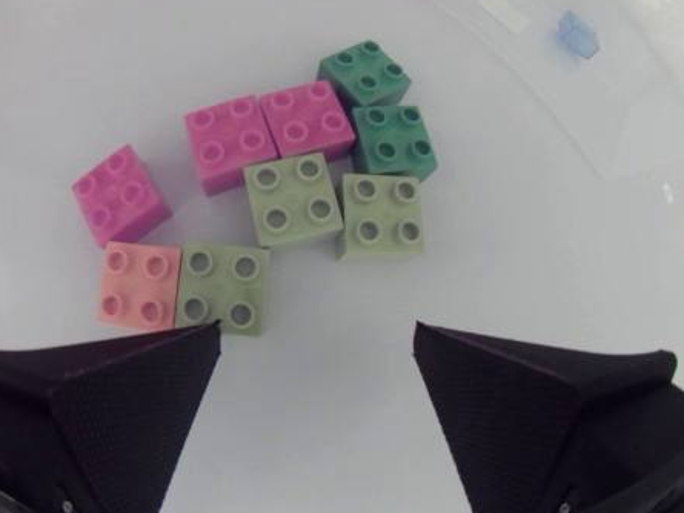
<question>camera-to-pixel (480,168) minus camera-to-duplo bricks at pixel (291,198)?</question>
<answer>4.2 centimetres</answer>
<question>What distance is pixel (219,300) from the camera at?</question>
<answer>11.5 centimetres</answer>
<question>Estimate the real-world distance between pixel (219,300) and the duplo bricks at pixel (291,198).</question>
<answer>4.5 centimetres</answer>
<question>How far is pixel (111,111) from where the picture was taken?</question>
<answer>13.5 centimetres</answer>
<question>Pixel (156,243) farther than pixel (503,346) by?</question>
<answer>6.2 centimetres</answer>
